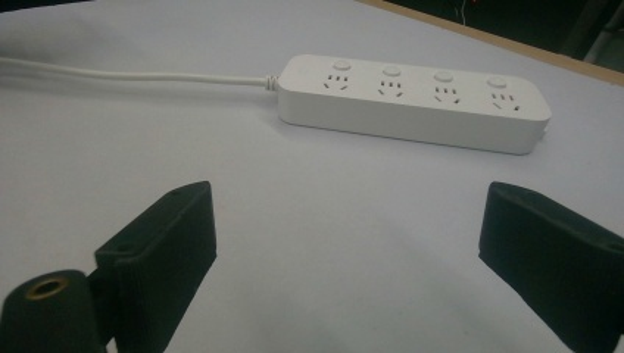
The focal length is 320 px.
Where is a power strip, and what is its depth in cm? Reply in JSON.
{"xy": [426, 105], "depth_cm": 22.7}
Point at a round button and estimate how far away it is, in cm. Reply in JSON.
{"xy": [340, 65], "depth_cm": 26.5}
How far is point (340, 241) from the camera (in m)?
0.178
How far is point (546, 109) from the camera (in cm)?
22.9
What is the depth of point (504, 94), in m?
0.243
